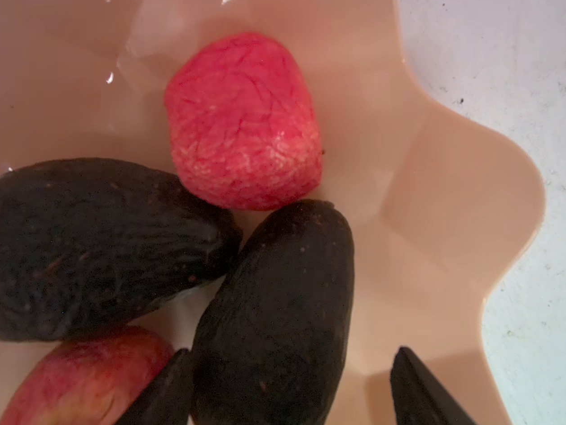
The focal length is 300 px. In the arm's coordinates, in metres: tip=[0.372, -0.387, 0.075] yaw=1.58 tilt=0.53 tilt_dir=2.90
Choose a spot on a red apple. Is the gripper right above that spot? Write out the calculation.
Red apple: pixel (86, 382)
Where the gripper would land: (287, 371)
Gap right in the picture: about -0.062 m
Gap up in the picture: about -0.003 m
Picture right, in the arm's axes = (cos(yaw), sin(yaw)) = (cos(1.58), sin(1.58)) = (-0.009, 1.000)
Picture up, in the arm's axes = (-sin(yaw), cos(yaw)) = (-1.000, -0.009)
Move = gap right * picture right + gap up * picture up = -0.062 * (-0.009, 1.000) + (-0.003) * (-1.000, -0.009) = (0.004, -0.062) m
Goal = tip + move = (0.372, -0.387) + (0.004, -0.062) = (0.376, -0.449) m
Length of the move = sqrt(0.004^2 + (-0.062)^2) = 0.062 m
Lined up (within 0.02 m)? 0.062 >= 0.02, so no
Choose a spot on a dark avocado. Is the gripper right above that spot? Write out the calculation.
Dark avocado: pixel (64, 249)
Where the gripper would land: (287, 371)
Gap right in the picture: about -0.066 m
Gap up in the picture: about 0.036 m
Picture right, in the arm's axes = (cos(yaw), sin(yaw)) = (cos(1.58), sin(1.58)) = (-0.009, 1.000)
Picture up, in the arm's axes = (-sin(yaw), cos(yaw)) = (-1.000, -0.009)
Move = gap right * picture right + gap up * picture up = -0.066 * (-0.009, 1.000) + 0.036 * (-1.000, -0.009) = (-0.035, -0.066) m
Goal = tip + move = (0.372, -0.387) + (-0.035, -0.066) = (0.337, -0.453) m
Length of the move = sqrt((-0.035)^2 + (-0.066)^2) = 0.075 m
Lined up (within 0.02 m)? 0.075 >= 0.02, so no
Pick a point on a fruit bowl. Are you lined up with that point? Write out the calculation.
Fruit bowl: pixel (16, 68)
Where the gripper would land: (287, 371)
Gap right in the picture: about -0.093 m
Gap up in the picture: about 0.094 m
Picture right, in the arm's axes = (cos(yaw), sin(yaw)) = (cos(1.58), sin(1.58)) = (-0.009, 1.000)
Picture up, in the arm's axes = (-sin(yaw), cos(yaw)) = (-1.000, -0.009)
Move = gap right * picture right + gap up * picture up = -0.093 * (-0.009, 1.000) + 0.094 * (-1.000, -0.009) = (-0.093, -0.094) m
Goal = tip + move = (0.372, -0.387) + (-0.093, -0.094) = (0.279, -0.481) m
Length of the move = sqrt((-0.093)^2 + (-0.094)^2) = 0.132 m
Lined up (within 0.02 m)? 0.132 >= 0.02, so no
